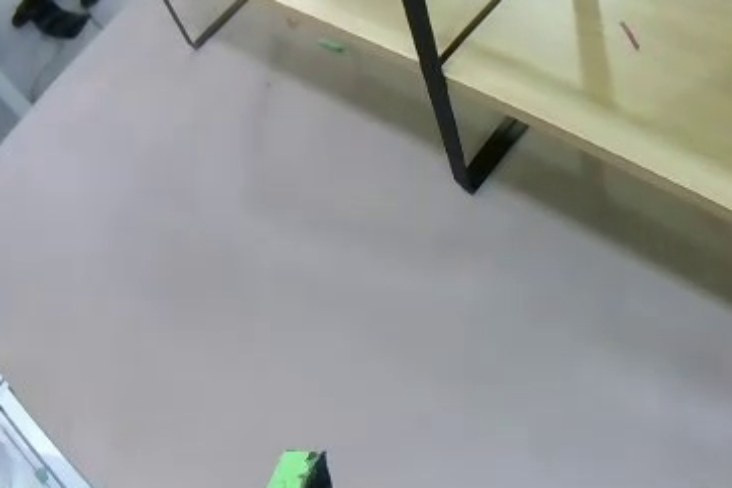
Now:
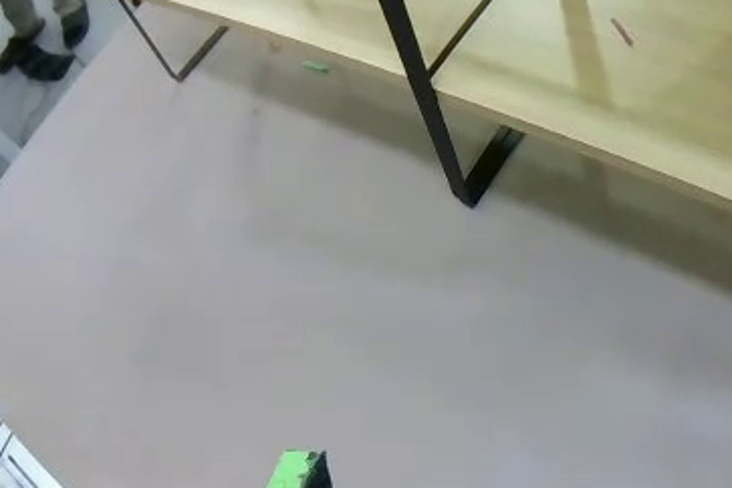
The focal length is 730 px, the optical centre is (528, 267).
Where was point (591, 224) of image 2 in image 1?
[587, 220]
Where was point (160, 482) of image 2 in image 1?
[146, 439]
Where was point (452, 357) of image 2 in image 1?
[441, 338]
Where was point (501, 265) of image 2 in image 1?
[495, 252]
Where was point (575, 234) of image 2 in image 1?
[570, 229]
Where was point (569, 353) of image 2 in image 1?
[555, 343]
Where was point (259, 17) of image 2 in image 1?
out of view
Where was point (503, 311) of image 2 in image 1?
[493, 297]
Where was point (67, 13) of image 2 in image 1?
out of view
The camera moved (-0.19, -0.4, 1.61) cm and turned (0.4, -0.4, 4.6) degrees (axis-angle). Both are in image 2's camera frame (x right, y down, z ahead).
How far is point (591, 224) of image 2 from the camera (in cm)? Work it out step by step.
Same point in image 1: (587, 220)
Lens distortion: small
Corrected for the turn = (587, 220) rotated by (-0.4, 0.4, -4.6) degrees = (588, 220)
Disparity in y = 220 − 224 = -4 px, too small to triangulate
Depth by eye ≈ 61.8 cm
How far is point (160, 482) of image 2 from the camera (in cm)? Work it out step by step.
Same point in image 1: (146, 439)
Lens distortion: too large to triangulate
Depth by eye ≈ 56.6 cm
